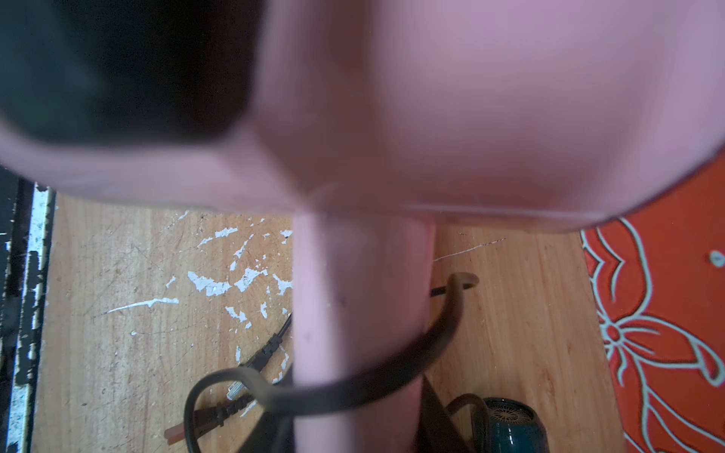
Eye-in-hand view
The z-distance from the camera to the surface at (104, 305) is 212 mm.
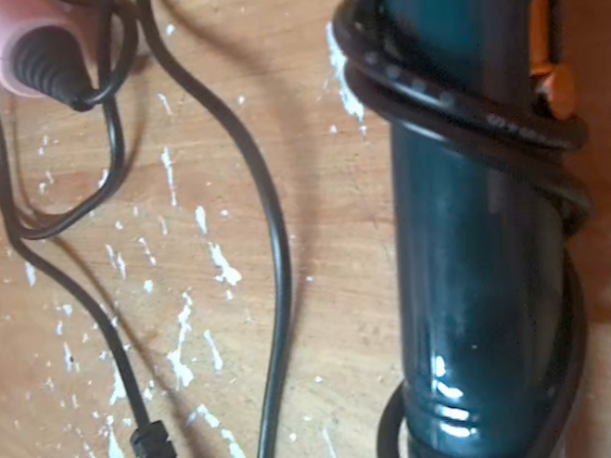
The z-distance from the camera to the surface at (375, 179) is 180 mm.
